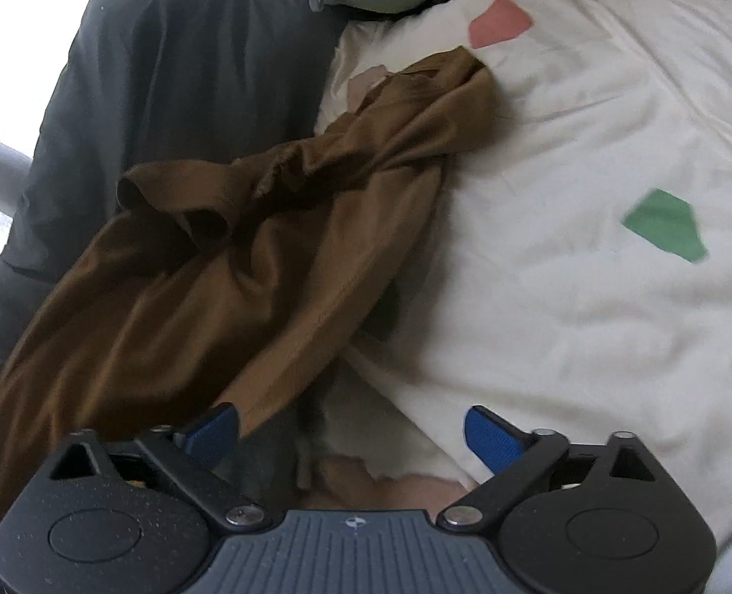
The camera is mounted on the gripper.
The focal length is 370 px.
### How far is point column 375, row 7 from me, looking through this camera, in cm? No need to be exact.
Approx. 35 centimetres

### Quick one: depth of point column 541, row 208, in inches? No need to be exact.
Approx. 8 inches

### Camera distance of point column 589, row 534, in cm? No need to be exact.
Approx. 4 centimetres

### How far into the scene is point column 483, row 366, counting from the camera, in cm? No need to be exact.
Approx. 20 centimetres

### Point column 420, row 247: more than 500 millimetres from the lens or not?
Nope

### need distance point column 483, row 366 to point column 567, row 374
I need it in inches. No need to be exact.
Approx. 2 inches

